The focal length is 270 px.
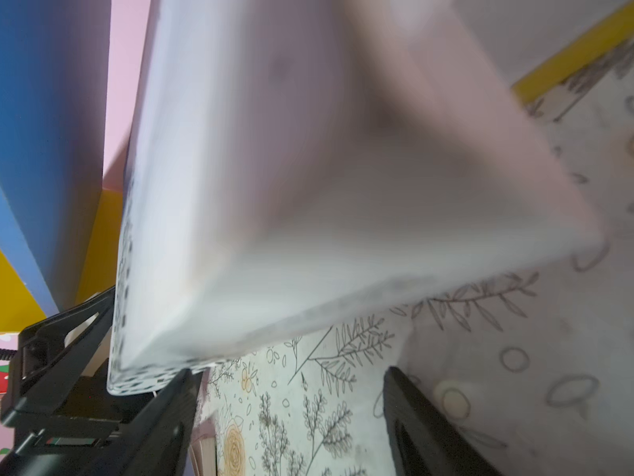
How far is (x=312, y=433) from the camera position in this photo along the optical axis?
0.14 meters

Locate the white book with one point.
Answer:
[325, 185]

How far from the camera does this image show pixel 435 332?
3.97 inches

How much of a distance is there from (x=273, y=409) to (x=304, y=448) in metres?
0.03

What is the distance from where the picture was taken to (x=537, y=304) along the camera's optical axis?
0.08 metres

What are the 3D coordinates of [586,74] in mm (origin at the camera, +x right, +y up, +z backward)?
(73, 42, -80)

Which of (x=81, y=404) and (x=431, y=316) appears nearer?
(x=431, y=316)

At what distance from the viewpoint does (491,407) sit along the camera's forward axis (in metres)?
0.09

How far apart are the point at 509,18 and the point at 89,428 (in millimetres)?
293

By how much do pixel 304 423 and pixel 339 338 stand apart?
4.9 centimetres

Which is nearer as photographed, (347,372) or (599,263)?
(599,263)

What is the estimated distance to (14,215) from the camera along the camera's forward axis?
0.10 m

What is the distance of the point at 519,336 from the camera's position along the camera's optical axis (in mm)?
84

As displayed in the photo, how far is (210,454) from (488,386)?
22.8cm

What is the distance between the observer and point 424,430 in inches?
2.79

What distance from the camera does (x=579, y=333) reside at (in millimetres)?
75

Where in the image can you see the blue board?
(15,124)

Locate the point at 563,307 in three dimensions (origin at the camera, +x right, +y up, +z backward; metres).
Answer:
(0.064, -0.017, -0.078)

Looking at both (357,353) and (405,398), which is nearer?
(405,398)
